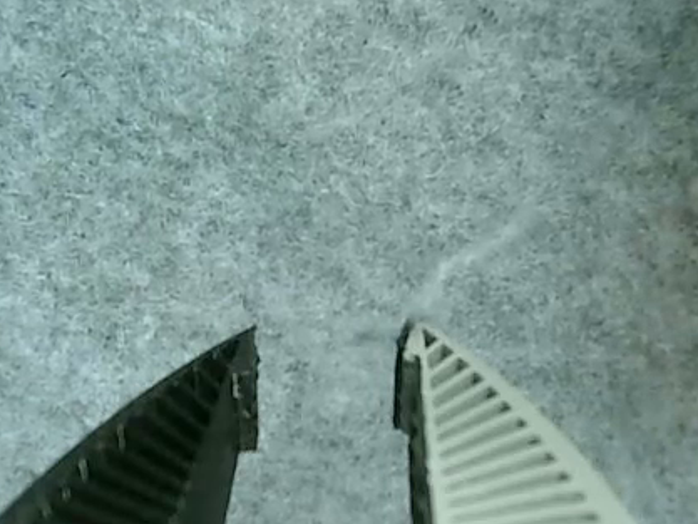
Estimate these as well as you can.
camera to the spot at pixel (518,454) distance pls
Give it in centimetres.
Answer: 9.7 cm, roughly.
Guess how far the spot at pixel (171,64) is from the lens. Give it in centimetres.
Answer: Its depth is about 15.5 cm.
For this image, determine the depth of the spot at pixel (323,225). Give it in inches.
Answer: 6.3 in.
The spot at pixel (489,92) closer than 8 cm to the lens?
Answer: No.
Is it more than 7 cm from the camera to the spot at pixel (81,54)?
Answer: Yes.
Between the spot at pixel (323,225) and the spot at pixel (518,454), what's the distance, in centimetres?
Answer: My estimate is 7.4 cm.
